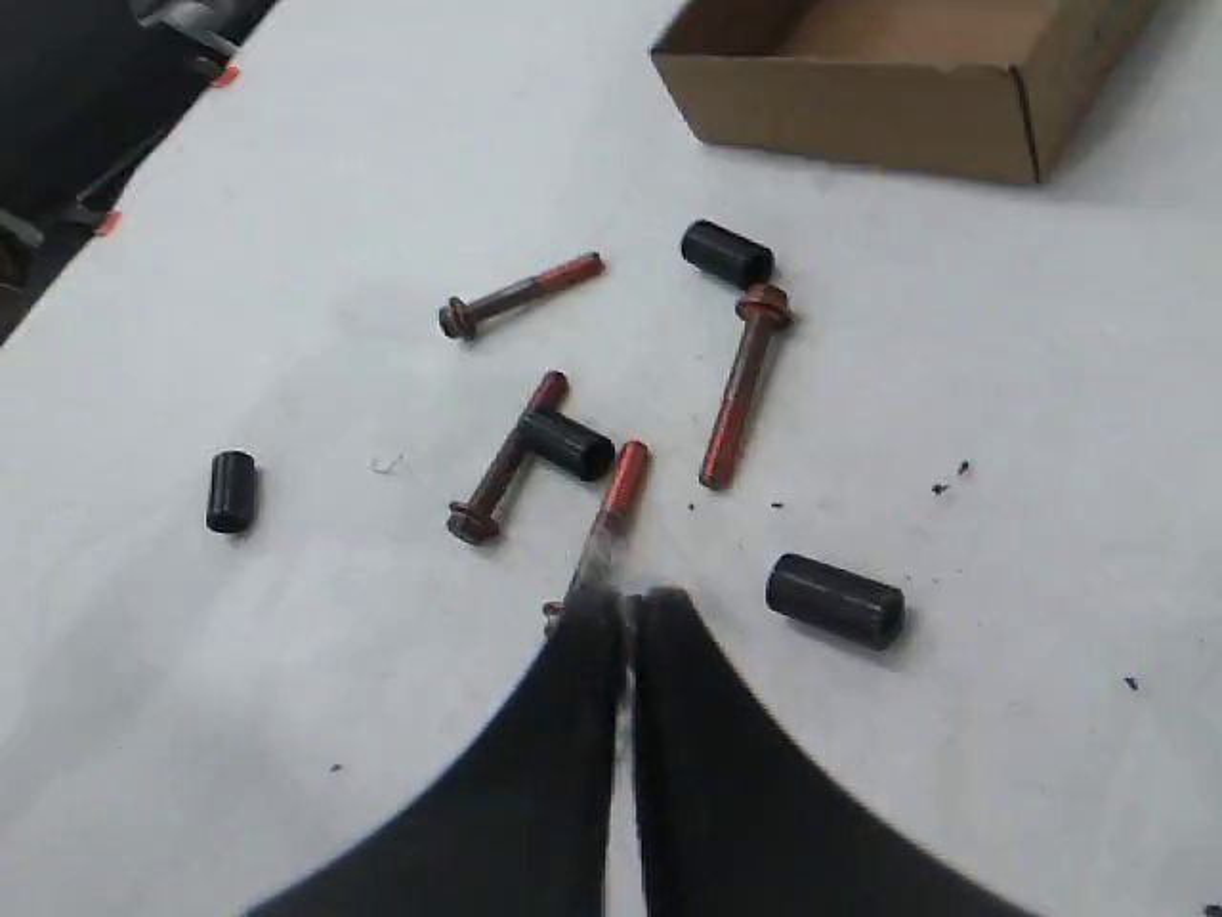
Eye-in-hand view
Measure the sleeve near 835,602 for me, longest side. Reply in plain English.
Answer:
The true length of the sleeve near 835,602, not its pixel size, is 3.8 cm.
What's the straight distance from the sleeve near 835,602 over to the bolt near 615,488? Reply in plain English.
Answer:
Measured point to point, the sleeve near 835,602 and the bolt near 615,488 are 9.3 cm apart.
Tell me how wide the sleeve near 835,602 is. Reply in plain English.
Answer:
The sleeve near 835,602 is approximately 1.8 cm in width.
